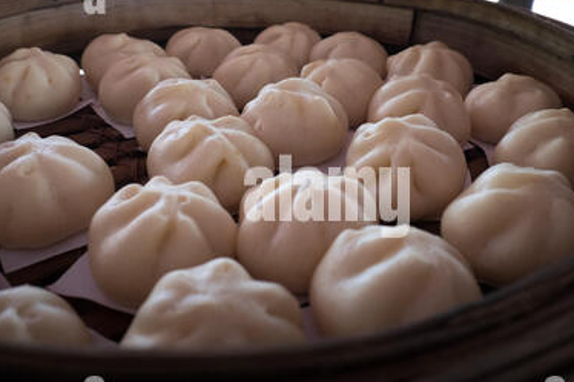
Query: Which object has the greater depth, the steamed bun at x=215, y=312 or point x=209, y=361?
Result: the steamed bun at x=215, y=312
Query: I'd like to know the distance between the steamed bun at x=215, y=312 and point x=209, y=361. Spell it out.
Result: six centimetres
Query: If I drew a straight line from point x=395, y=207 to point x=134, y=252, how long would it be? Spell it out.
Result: fifteen centimetres
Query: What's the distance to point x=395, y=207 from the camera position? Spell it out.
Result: forty-five centimetres
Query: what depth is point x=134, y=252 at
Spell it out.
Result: forty centimetres
